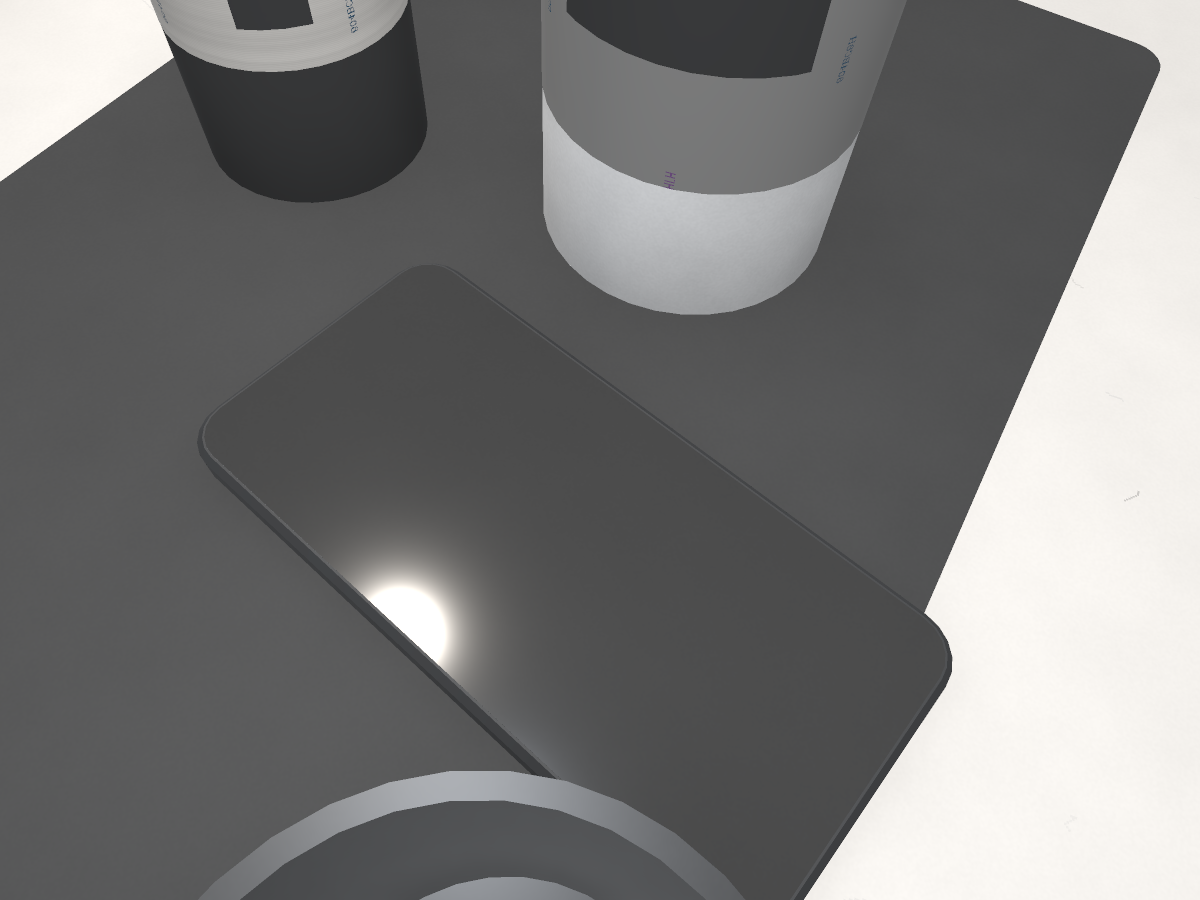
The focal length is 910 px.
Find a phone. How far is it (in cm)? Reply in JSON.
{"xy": [584, 576], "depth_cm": 18.1}
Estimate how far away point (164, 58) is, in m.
0.269
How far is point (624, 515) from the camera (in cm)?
18.8
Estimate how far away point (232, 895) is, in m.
0.089
